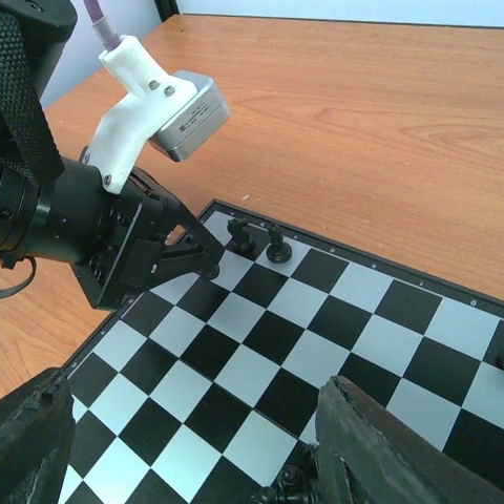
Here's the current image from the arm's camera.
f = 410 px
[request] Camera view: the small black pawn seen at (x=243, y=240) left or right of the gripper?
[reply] Right
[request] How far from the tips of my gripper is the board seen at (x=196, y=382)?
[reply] 18.5 centimeters
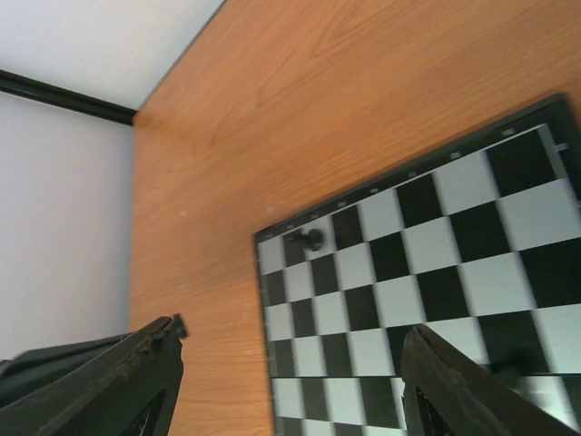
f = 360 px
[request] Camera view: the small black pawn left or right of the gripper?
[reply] Right
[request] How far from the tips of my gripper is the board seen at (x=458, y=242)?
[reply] 16.2 centimeters
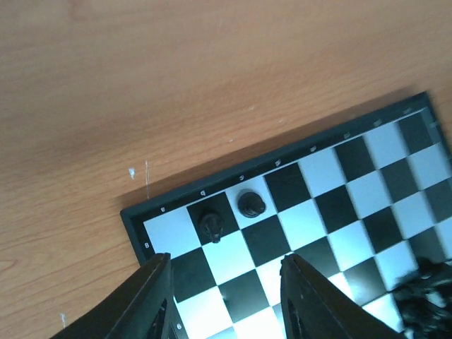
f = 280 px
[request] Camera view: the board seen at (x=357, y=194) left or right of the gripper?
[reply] Right
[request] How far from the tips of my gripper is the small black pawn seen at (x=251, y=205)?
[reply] 11.0 centimeters
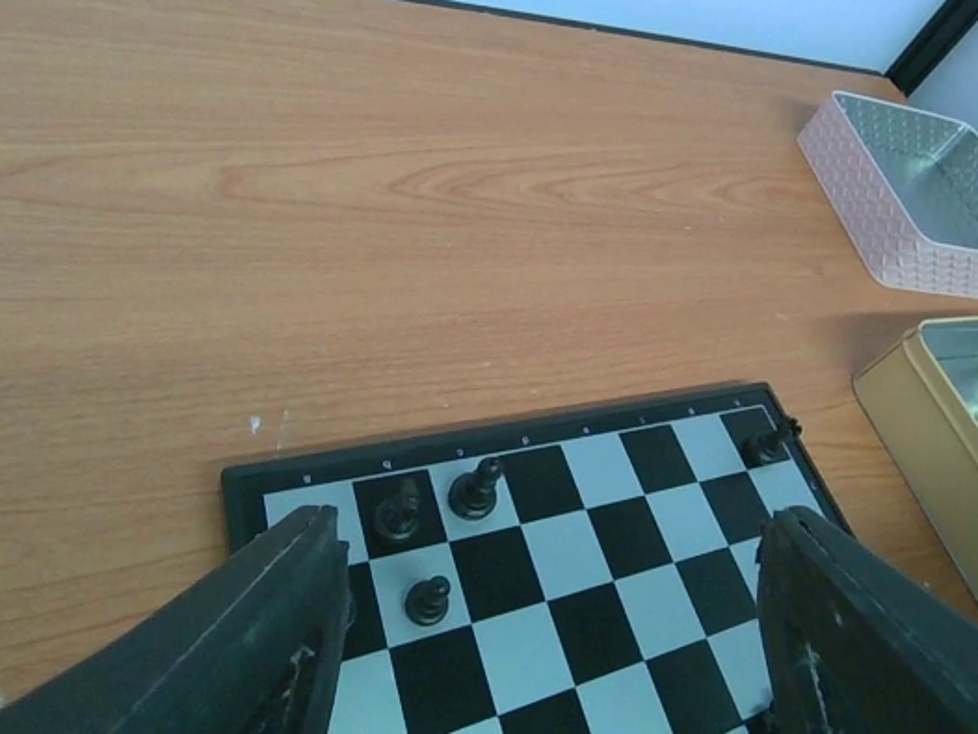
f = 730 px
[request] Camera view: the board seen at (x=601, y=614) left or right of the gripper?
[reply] Right
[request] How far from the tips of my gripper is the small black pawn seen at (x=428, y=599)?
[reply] 18.8 centimeters
